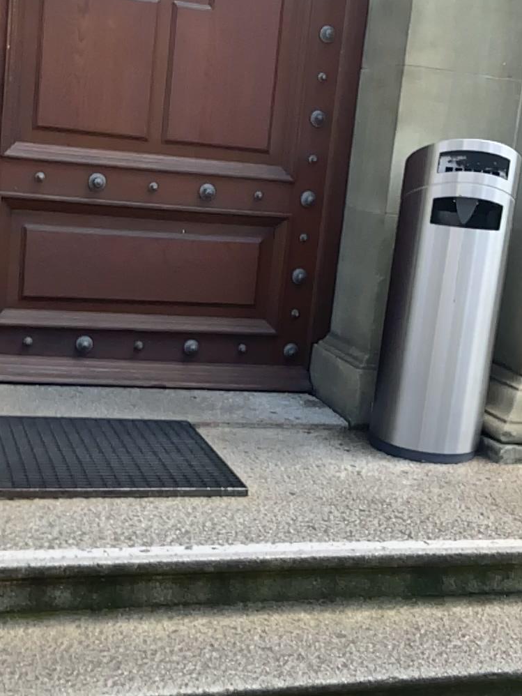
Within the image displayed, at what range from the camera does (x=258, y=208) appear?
4.23 meters

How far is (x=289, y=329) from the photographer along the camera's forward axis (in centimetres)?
440

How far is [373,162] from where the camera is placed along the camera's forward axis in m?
3.99

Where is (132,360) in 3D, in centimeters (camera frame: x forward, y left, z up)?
(416, 48, -5)

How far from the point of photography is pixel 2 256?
3.99m

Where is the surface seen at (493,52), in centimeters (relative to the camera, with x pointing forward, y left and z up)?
(389, -82, 104)

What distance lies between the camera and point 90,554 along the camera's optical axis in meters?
2.66

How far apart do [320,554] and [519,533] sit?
663 mm

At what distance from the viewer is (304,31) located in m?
4.13

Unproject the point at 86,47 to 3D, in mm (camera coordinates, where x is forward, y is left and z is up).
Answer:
(3915, 615, 1056)

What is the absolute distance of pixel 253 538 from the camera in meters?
2.80

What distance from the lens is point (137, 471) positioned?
10.4 feet

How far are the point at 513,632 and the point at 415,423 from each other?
982mm

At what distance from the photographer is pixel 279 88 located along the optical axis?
13.7 ft
